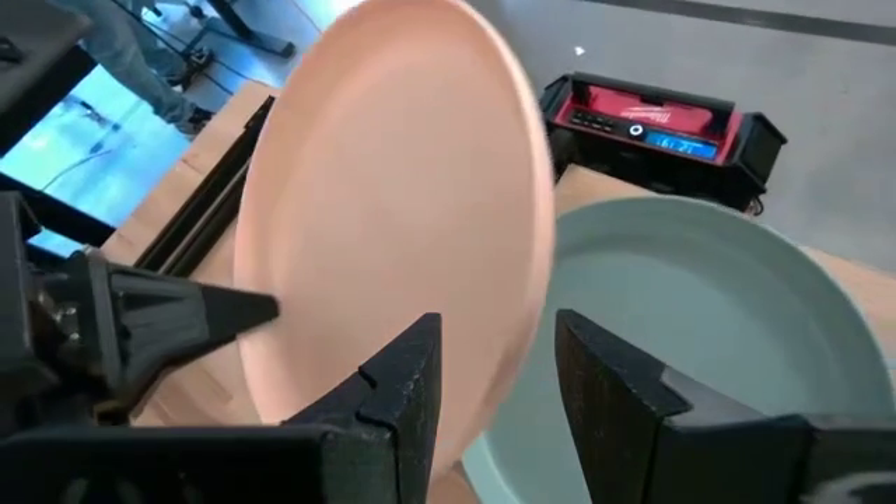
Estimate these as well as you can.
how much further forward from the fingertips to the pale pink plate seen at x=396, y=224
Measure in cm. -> 7.9
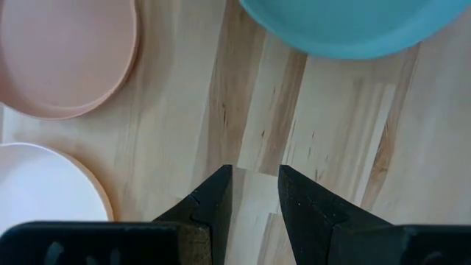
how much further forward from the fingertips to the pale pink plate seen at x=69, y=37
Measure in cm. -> 16.8
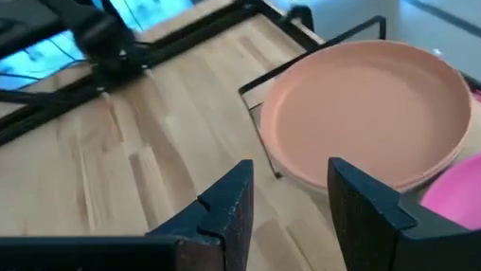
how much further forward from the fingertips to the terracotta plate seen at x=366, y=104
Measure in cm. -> 21.7
